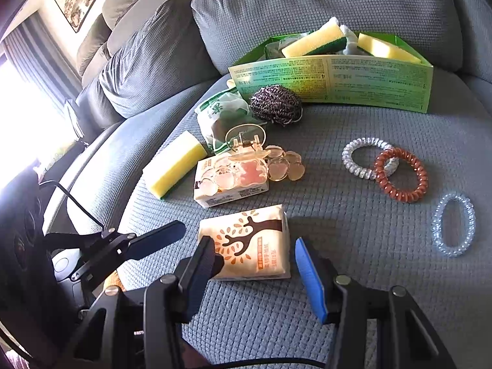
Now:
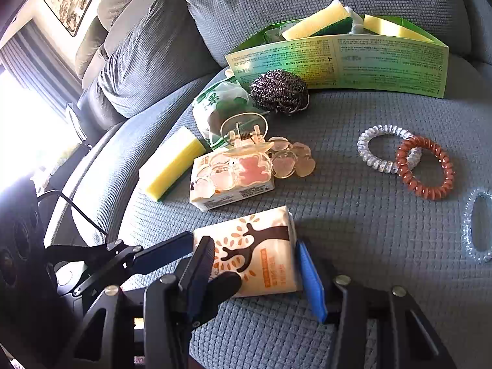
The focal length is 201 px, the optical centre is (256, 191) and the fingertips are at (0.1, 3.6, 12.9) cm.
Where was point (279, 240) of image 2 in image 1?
[274, 231]
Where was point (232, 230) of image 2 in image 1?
[235, 221]
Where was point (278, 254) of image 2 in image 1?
[271, 241]
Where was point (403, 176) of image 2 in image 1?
[379, 182]
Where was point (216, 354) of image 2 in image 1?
[214, 337]
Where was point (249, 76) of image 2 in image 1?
[249, 88]
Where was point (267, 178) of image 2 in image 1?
[264, 180]
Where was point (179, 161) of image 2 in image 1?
[184, 162]
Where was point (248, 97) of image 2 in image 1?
[248, 108]
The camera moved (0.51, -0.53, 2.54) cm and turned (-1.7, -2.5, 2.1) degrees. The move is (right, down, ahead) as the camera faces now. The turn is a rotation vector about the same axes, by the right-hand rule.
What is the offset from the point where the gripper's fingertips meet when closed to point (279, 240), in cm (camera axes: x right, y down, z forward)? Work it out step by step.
Same point in image 1: (274, 231)
Lens distortion: small
With the camera's turn undone = (274, 231) rotated by (1.7, 2.5, -2.1) degrees = (284, 224)
Parallax in y = 224 - 240 = -16 px
Pixels from centre = 224 - 191 = 33 px
Depth = (focal length · move down - pixels from centre · move ahead) / parallax = (201 · (-0.53) - 33 · 2.54) / (-16) = (-106.53 - 83.82) / (-16) = -190.35 / (-16) = 11.9 cm
Right of the camera = (x - centre x) · depth / focal length = (279 - 256) · 11.9 / 201 = 1.4 cm
Down from the camera = (y - centre y) · depth / focal length = (240 - 191) · 11.9 / 201 = 2.9 cm
From the fingertips = (right, down, depth) - fingertips = (1.4, 2.9, 11.9) - (0.1, 3.6, 12.9) = (1.3, -0.7, -1.0) cm
Is that point where the fingertips would close? yes
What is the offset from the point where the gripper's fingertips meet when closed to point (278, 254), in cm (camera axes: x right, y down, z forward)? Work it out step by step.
Same point in image 1: (271, 241)
Lens distortion: small
With the camera's turn undone = (271, 241) rotated by (1.7, 2.5, -2.1) degrees = (281, 234)
Parallax in y = 234 - 254 = -20 px
Pixels from centre = 234 - 191 = 43 px
Depth = (focal length · move down - pixels from centre · move ahead) / parallax = (201 · (-0.53) - 43 · 2.54) / (-20) = (-106.53 - 109.22) / (-20) = -215.75 / (-20) = 10.8 cm
Right of the camera = (x - centre x) · depth / focal length = (278 - 256) · 10.8 / 201 = 1.2 cm
Down from the camera = (y - centre y) · depth / focal length = (254 - 191) · 10.8 / 201 = 3.4 cm
From the fingertips = (right, down, depth) - fingertips = (1.2, 3.4, 10.8) - (0.1, 3.6, 12.9) = (1.1, -0.2, -2.1) cm
Is that point where the fingertips would close? yes
